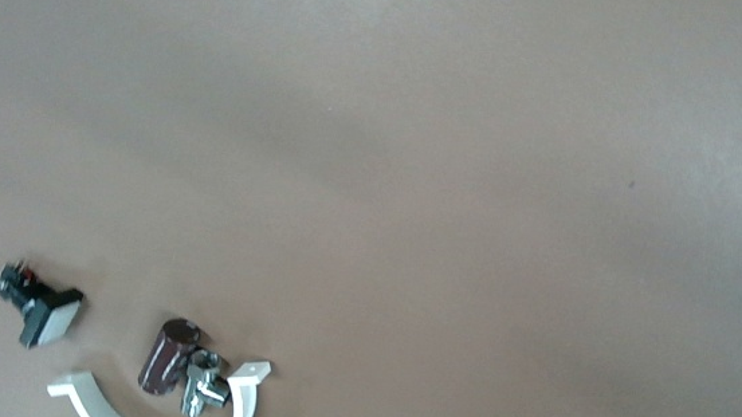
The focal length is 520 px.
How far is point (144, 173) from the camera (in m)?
0.379
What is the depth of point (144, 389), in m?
0.419
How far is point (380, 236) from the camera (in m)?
0.372
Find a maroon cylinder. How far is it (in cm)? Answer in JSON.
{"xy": [179, 335], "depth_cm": 40.6}
